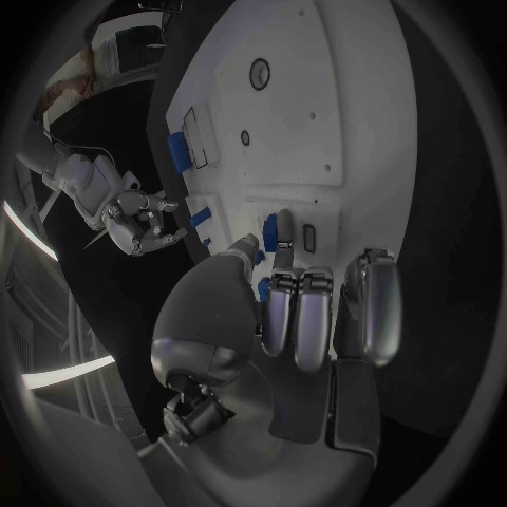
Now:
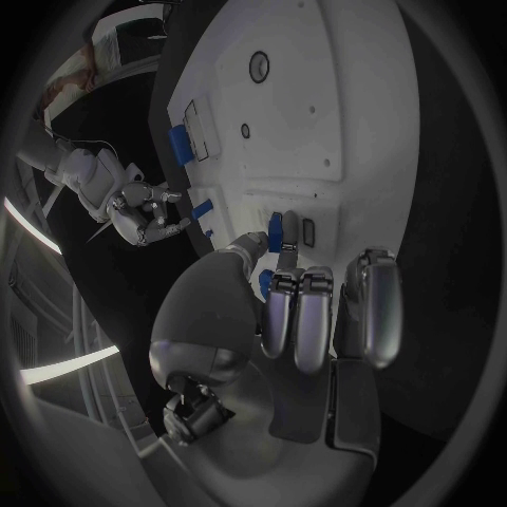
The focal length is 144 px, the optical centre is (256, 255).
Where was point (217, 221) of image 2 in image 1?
[215, 229]
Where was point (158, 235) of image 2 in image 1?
[154, 245]
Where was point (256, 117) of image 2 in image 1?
[256, 124]
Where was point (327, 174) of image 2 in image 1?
[328, 180]
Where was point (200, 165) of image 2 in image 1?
[198, 172]
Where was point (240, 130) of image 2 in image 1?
[240, 137]
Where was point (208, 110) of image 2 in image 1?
[207, 117]
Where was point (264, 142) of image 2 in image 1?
[264, 148]
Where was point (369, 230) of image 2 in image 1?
[369, 234]
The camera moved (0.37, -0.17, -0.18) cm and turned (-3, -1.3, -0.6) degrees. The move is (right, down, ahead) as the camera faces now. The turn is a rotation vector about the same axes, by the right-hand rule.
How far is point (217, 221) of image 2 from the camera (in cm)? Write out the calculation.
Match in image 1: (215, 229)
Lens distortion: too large to triangulate
Depth by eye ≈ 26.3 cm
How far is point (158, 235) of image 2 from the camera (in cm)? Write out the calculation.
Match in image 1: (154, 245)
Lens distortion: too large to triangulate
Depth by eye ≈ 25.7 cm
